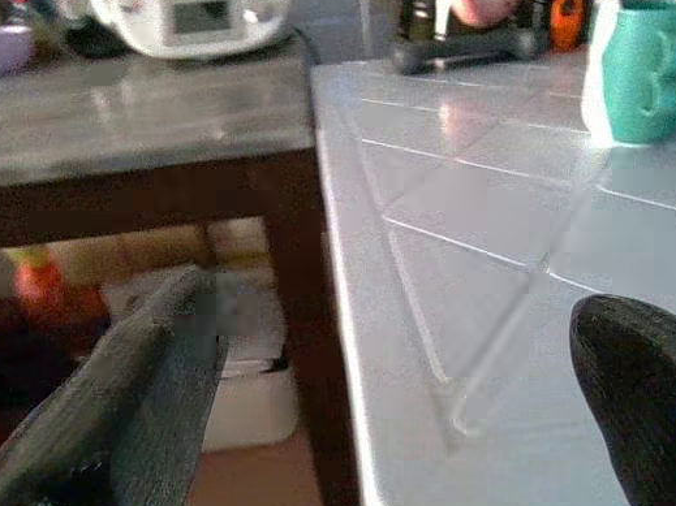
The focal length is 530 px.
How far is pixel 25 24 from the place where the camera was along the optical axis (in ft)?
3.19

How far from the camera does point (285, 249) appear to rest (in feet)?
1.90

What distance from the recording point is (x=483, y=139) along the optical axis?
0.42m

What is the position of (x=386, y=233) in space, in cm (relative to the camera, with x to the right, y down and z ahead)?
(2.8, -1.1, 30.1)

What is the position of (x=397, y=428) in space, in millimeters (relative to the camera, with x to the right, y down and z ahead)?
(21, 61, 178)

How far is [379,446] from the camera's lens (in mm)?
173

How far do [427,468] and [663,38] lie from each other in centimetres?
31.0

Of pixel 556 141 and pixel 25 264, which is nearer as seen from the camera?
pixel 556 141

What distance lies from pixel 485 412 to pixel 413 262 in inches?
4.14

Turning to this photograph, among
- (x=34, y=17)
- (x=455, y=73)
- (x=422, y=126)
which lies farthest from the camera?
(x=34, y=17)

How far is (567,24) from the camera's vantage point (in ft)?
2.19

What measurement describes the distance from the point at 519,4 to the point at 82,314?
1.01m

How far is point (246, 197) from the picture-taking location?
0.53 m

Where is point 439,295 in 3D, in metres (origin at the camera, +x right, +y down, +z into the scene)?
(0.047, 0.020, 0.242)

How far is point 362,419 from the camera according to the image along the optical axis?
0.18 metres

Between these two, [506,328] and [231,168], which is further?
[231,168]

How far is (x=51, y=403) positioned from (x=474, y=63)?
0.69 meters

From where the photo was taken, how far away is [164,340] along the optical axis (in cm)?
7.6

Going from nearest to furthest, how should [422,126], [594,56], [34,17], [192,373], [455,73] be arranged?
1. [192,373]
2. [594,56]
3. [422,126]
4. [455,73]
5. [34,17]

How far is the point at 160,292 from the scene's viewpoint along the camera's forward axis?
0.09 metres

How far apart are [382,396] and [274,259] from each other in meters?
0.41

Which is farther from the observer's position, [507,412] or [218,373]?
[507,412]
